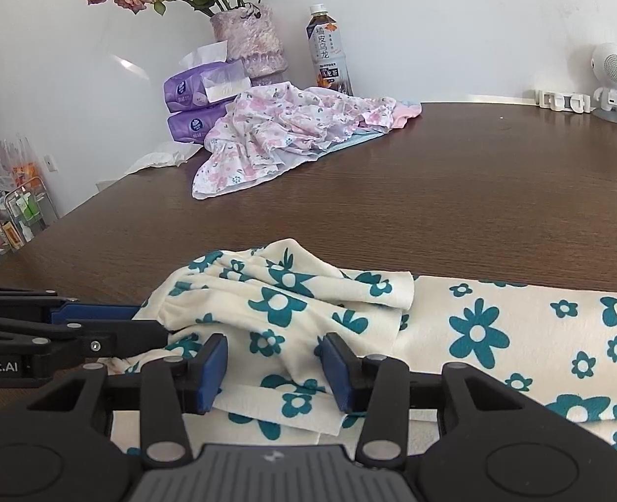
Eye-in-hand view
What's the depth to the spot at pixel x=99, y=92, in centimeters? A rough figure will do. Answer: around 100 centimeters
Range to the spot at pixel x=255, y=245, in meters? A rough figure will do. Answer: around 0.29 meters
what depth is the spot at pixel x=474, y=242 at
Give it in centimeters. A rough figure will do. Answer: around 24 centimeters
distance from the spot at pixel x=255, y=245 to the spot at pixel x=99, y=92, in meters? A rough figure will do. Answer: around 1.09 meters
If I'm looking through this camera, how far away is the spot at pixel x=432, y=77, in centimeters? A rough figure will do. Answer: around 61 centimeters
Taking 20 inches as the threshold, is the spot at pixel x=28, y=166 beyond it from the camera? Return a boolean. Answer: true
